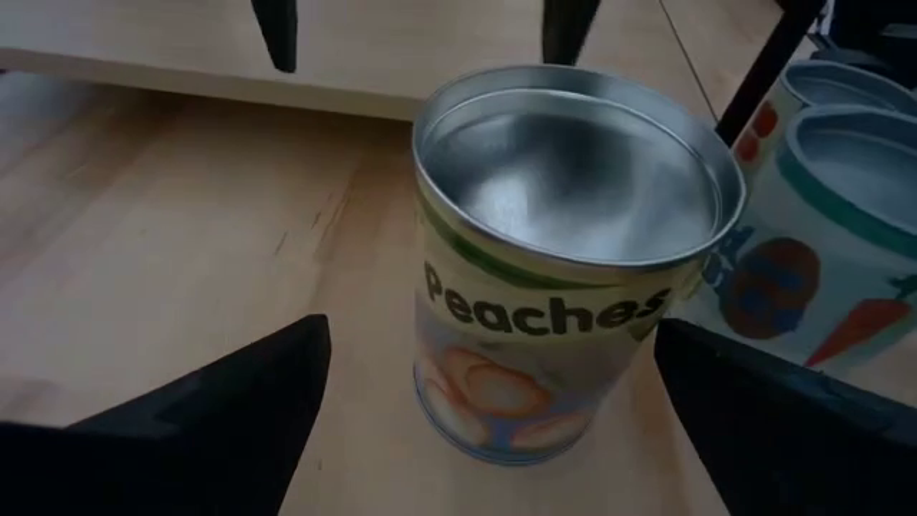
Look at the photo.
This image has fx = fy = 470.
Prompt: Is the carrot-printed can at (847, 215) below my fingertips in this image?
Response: No.

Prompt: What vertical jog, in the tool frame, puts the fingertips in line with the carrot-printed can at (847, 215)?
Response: Up: 2.7 centimetres.

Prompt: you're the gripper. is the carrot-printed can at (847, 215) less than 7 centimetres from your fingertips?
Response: No.

